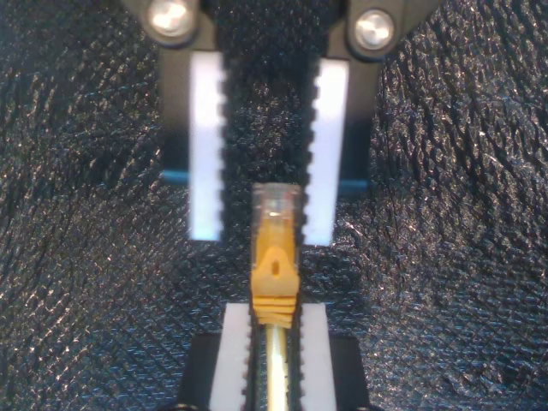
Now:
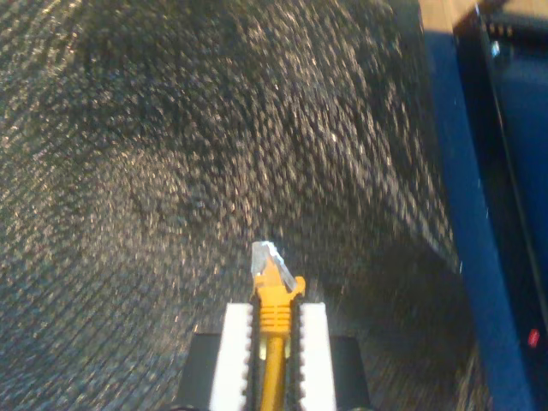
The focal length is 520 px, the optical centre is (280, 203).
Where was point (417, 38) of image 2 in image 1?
out of view
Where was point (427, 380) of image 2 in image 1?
out of view
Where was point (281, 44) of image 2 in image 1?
[459, 50]
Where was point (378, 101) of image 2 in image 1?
out of view
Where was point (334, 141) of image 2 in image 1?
[529, 176]
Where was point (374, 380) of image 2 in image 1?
out of view
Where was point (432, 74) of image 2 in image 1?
out of view
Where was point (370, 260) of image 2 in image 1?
out of view
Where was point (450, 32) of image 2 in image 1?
out of view
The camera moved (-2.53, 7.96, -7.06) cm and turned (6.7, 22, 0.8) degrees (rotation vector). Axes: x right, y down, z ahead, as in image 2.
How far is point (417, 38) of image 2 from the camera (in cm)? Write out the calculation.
Match in image 1: out of view, so can't triangulate
Depth ≈ 52.8 cm
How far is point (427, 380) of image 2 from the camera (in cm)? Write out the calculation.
Match in image 1: out of view, so can't triangulate
Depth ≈ 44.4 cm
